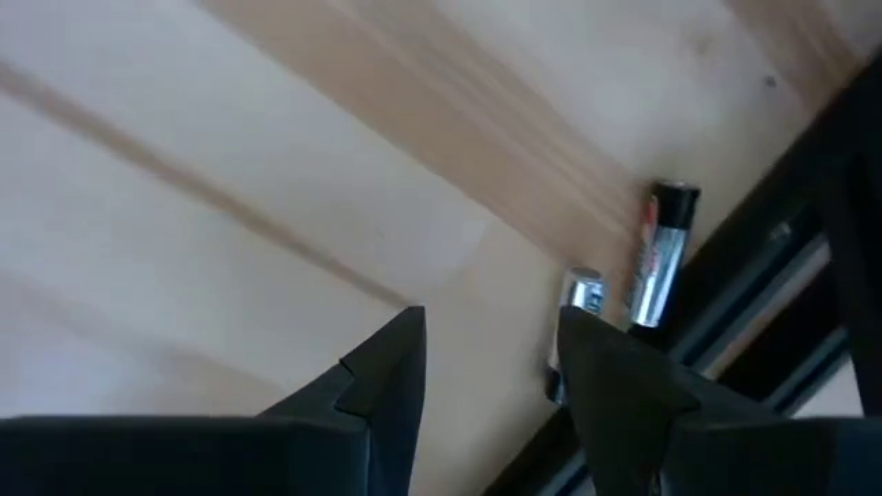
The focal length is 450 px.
I need the width of the battery at [671, 201].
Answer:
1.2 cm.
What's the distance to the battery at [671, 201] from the camera position?
a: 13.9 cm
b: 21.5 cm
Answer:
a
Before I go further, how long is the battery at [671, 201]?
a: 4.9 cm
b: 16.4 cm
c: 2.7 cm
d: 8.9 cm
Answer:
a
